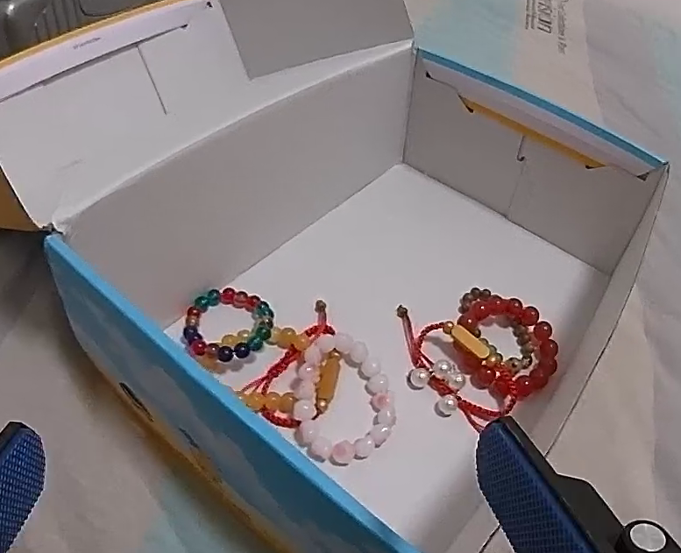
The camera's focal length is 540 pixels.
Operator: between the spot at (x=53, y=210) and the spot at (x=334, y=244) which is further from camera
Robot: the spot at (x=334, y=244)
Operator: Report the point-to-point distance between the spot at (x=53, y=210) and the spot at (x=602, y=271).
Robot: 41.0 cm
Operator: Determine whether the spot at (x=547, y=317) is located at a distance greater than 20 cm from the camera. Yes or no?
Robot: yes
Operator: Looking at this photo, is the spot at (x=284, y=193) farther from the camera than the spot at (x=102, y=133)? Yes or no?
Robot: no
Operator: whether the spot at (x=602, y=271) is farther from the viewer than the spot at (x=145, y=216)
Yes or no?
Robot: yes
